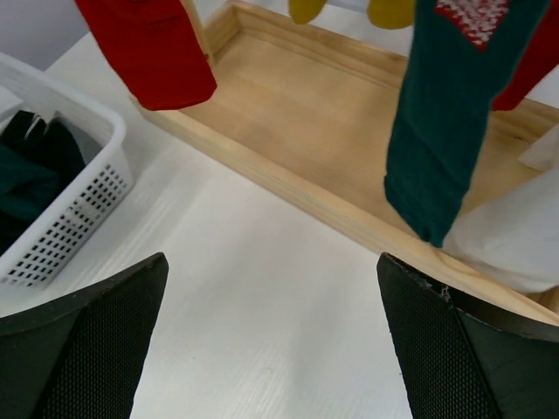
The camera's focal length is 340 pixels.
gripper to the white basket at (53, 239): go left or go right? left
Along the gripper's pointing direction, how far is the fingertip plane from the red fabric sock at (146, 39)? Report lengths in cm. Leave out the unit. 18.4
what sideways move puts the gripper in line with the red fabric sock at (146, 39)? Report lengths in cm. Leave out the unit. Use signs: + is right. -9.6
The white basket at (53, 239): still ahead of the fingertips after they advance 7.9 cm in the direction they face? yes
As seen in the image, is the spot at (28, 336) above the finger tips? no
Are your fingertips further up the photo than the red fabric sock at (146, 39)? no
